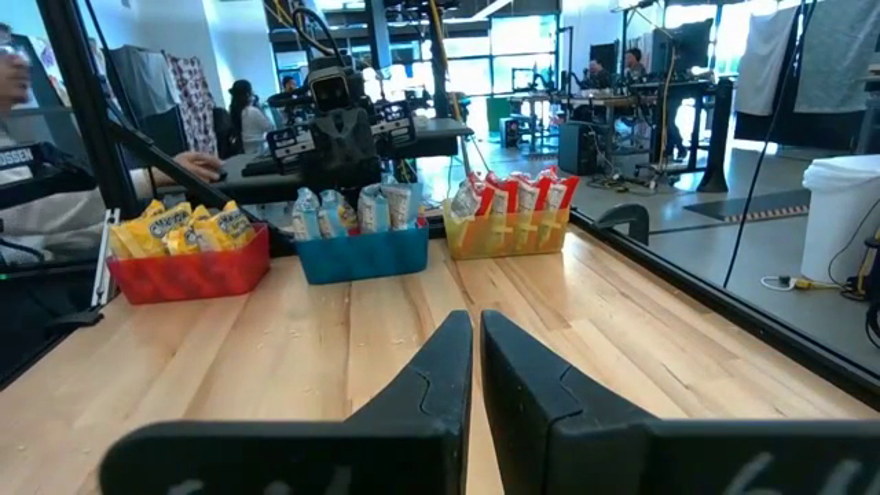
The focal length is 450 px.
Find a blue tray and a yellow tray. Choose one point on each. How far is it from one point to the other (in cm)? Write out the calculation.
Blue tray: at (387, 253), depth ≈ 61.0 cm
Yellow tray: at (514, 234), depth ≈ 64.8 cm
Offset in the image plane ≈ 18.3 cm
Depth offset = 64.8 - 61.0 = 3.8 cm
Total distance = √(offset in the image plane² + depth offset²) = √(18.3² + 3.8²) = 18.7 cm
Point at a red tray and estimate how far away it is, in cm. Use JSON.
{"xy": [202, 275], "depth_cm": 58.5}
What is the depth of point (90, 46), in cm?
60.8
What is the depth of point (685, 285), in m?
0.52
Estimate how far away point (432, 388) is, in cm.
6.7
